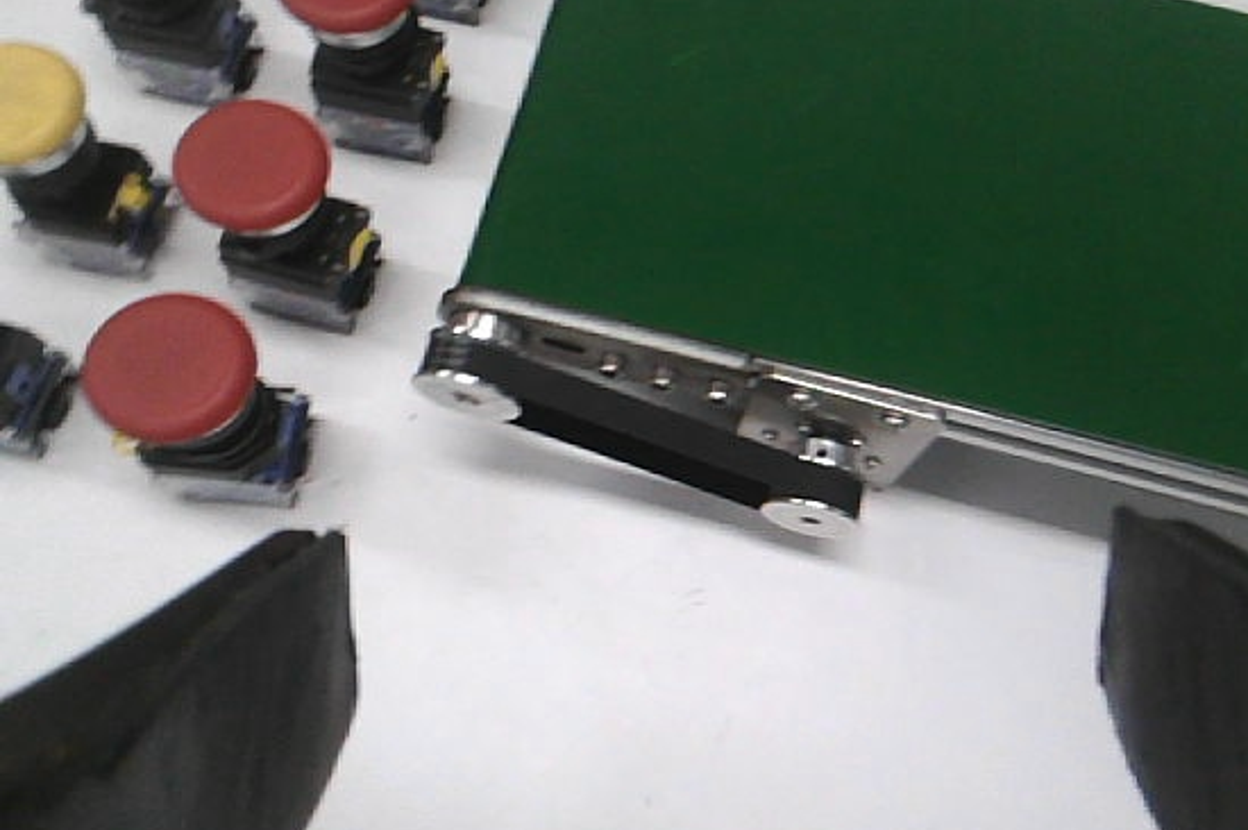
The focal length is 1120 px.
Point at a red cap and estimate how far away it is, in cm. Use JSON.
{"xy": [169, 370], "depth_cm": 26.6}
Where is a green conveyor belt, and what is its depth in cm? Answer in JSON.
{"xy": [956, 175], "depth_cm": 31.4}
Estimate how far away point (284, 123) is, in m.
0.293
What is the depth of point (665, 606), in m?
0.330
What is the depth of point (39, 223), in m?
0.321
